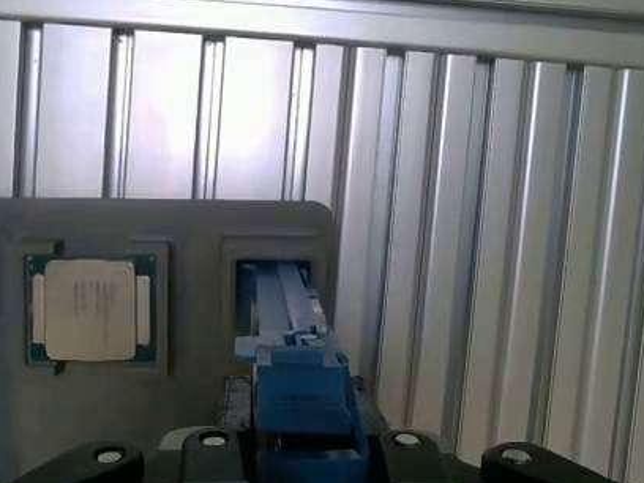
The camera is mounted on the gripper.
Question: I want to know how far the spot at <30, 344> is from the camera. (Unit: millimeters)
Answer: 250 mm

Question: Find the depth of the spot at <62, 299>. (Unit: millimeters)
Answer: 246 mm

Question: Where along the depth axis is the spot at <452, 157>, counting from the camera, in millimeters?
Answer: 283 mm

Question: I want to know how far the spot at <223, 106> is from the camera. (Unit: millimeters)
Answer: 267 mm

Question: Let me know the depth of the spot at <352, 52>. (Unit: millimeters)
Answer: 273 mm

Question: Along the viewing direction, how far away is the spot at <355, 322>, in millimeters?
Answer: 286 mm

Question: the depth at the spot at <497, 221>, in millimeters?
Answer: 290 mm

